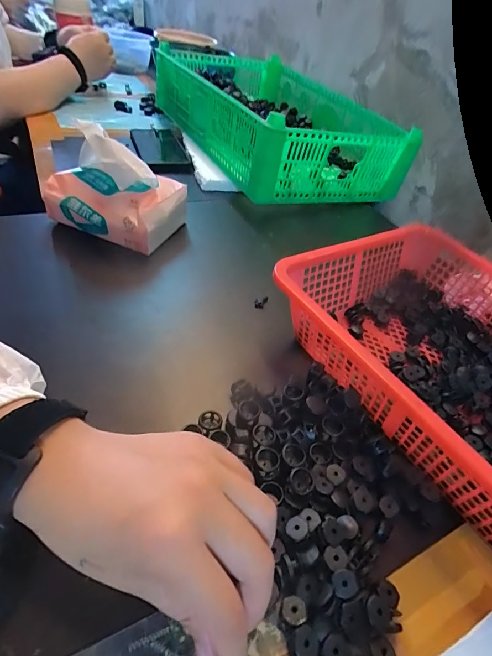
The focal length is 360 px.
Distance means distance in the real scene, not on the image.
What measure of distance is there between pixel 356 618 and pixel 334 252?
0.874 ft

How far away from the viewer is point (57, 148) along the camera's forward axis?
2.052ft

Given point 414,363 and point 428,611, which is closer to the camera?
point 428,611

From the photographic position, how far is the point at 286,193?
1.752 feet

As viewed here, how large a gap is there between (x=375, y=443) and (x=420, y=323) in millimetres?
170

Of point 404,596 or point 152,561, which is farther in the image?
point 404,596

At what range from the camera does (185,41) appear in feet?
3.076

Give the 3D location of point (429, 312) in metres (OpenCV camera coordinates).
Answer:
(0.194, -0.017, 0.382)

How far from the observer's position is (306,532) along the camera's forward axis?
209mm

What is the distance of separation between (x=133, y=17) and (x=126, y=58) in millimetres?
1165

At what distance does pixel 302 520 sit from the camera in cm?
21.6

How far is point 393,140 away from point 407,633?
57.9 centimetres

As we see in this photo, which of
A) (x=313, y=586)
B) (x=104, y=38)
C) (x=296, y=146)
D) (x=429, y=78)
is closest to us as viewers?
(x=313, y=586)

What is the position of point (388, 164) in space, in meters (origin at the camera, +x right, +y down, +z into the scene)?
(0.226, -0.260, 0.575)

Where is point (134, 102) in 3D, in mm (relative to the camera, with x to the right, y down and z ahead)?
(-255, -515, 826)

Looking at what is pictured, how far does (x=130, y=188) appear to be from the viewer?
390mm

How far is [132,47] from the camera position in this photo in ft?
3.365

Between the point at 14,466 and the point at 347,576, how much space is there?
0.589ft

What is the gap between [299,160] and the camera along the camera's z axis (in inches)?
19.73

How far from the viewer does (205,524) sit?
0.157m

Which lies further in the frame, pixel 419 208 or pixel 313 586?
pixel 419 208

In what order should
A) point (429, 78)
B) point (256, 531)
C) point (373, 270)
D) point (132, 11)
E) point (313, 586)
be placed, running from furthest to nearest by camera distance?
1. point (132, 11)
2. point (429, 78)
3. point (373, 270)
4. point (313, 586)
5. point (256, 531)

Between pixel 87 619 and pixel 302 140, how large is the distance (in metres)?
0.518
